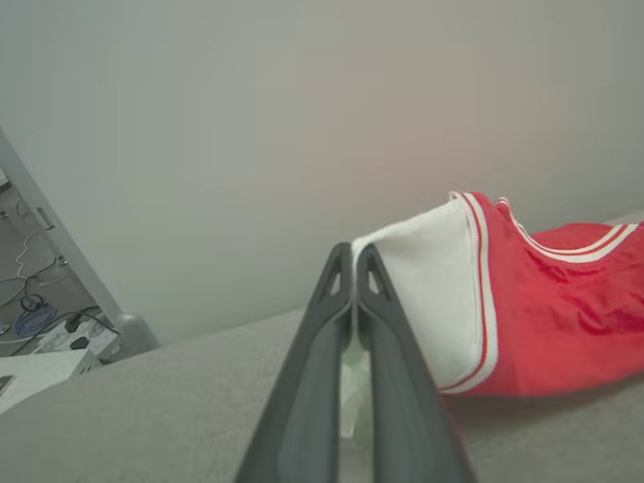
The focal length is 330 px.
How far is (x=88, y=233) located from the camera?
0.488 m

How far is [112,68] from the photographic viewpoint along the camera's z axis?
378mm

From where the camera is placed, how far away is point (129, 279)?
0.542 metres

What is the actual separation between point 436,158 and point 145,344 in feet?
1.994

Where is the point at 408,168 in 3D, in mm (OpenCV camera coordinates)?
(136, -115, 503)

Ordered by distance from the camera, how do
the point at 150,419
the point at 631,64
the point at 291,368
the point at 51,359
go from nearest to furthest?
1. the point at 291,368
2. the point at 150,419
3. the point at 631,64
4. the point at 51,359

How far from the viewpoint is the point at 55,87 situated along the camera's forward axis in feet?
1.249

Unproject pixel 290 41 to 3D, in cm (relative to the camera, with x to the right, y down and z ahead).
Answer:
(-3.9, -24.3, 38.8)

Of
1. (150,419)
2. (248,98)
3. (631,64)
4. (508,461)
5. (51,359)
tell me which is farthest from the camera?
(51,359)

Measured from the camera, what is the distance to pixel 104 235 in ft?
1.620

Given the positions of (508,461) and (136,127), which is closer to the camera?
(508,461)

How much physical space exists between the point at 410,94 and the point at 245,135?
234mm

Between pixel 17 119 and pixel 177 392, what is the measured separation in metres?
0.385

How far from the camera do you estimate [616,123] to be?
514mm

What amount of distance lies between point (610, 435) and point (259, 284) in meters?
0.491

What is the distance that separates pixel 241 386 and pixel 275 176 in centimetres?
29.6

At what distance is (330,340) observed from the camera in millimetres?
73

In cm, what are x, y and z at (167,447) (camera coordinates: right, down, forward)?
(-11.2, 14.9, 24.2)

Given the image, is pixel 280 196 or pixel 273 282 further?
pixel 273 282

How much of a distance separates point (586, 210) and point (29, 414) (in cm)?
88.1

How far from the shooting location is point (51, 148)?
41.7 centimetres

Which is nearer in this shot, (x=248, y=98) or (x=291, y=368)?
(x=291, y=368)

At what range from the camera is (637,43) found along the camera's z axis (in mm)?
445
